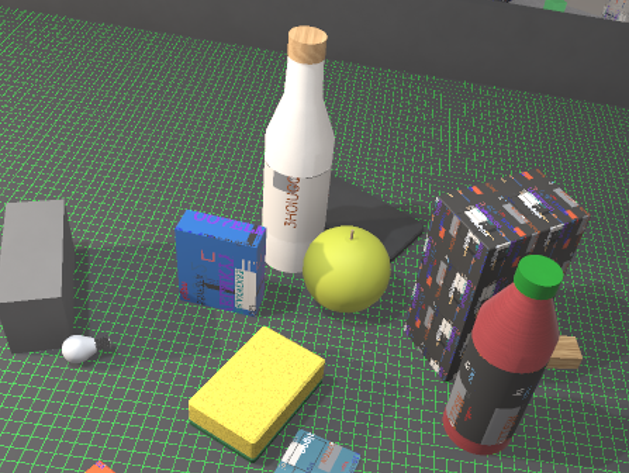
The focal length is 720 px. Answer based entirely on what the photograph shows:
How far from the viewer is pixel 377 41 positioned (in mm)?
999

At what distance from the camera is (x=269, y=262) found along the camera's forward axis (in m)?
0.703

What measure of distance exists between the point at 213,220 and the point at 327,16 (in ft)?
1.566

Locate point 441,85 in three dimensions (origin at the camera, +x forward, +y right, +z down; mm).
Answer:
(1002, 177, -211)

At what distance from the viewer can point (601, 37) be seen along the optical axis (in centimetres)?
94.5

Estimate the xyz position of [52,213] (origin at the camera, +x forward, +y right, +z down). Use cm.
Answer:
(64.7, -22.7, -2.0)

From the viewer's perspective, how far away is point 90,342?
0.596 m

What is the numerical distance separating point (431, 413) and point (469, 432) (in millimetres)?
47

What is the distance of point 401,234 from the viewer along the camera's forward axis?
0.744 metres

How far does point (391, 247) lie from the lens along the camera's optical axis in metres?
0.728

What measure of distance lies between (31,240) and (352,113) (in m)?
0.448

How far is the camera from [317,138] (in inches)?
23.93

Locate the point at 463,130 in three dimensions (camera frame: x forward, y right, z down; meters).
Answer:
(0.920, 0.192, -0.137)

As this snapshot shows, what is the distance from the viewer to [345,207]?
0.769 m

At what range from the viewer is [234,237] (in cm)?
60.3
